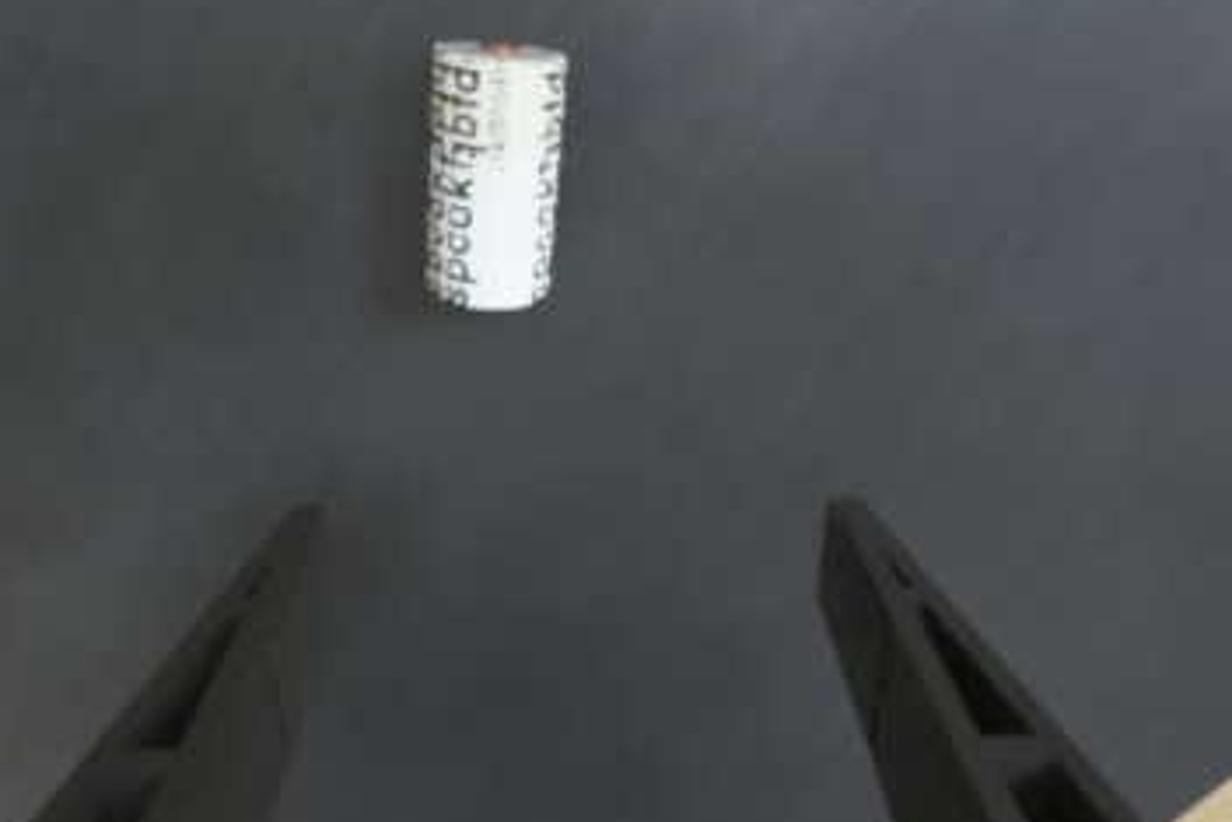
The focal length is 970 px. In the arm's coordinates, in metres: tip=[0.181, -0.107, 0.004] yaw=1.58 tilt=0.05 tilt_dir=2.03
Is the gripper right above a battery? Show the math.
Battery: pixel (491, 173)
Spot straight below the gripper: (555, 287)
Offset right in the picture: about -0.013 m
Offset up in the picture: about 0.035 m
Picture right, in the arm's axes = (cos(yaw), sin(yaw)) = (cos(1.58), sin(1.58)) = (-0.009, 1.000)
Picture up, in the arm's axes = (-sin(yaw), cos(yaw)) = (-1.000, -0.009)
Move = offset right * picture right + offset up * picture up = -0.013 * (-0.009, 1.000) + 0.035 * (-1.000, -0.009) = (-0.035, -0.013) m
New position = tip + move = (0.181, -0.107) + (-0.035, -0.013) = (0.146, -0.120) m
Distance to move = sqrt((-0.035)^2 + (-0.013)^2) = 0.037 m
Lined up (within 0.02 m)? 0.037 >= 0.02, so no
